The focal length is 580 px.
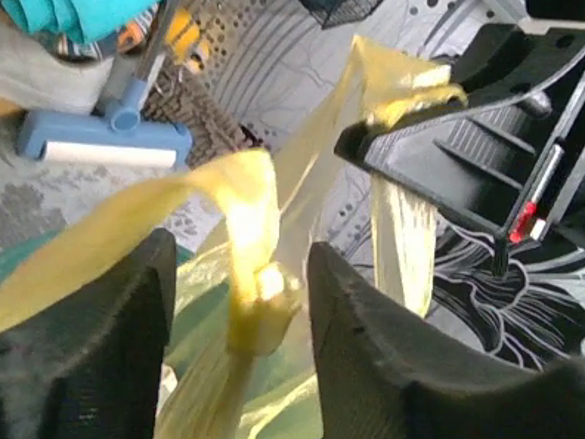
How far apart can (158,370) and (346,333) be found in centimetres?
4.6

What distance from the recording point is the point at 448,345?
0.277 feet

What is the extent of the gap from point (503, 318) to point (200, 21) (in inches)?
27.02

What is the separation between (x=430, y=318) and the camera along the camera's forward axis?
0.95 meters

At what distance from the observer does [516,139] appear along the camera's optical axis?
9.23 inches

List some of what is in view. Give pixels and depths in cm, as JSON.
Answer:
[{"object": "small knot", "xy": [257, 299], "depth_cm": 14.3}]

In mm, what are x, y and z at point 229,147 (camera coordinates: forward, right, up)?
(856, -95, 109)

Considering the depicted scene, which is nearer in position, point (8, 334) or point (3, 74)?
point (8, 334)

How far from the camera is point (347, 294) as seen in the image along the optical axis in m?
0.10

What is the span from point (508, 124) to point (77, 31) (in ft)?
1.48

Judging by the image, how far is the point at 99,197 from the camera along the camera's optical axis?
29.05 inches

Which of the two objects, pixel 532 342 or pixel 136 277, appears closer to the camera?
pixel 136 277

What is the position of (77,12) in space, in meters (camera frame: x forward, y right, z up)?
(0.520, -0.204, 0.196)

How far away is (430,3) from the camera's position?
769mm

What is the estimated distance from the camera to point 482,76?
25.6cm

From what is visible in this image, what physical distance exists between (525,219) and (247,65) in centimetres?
78.2

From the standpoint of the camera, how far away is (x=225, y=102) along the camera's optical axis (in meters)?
1.01
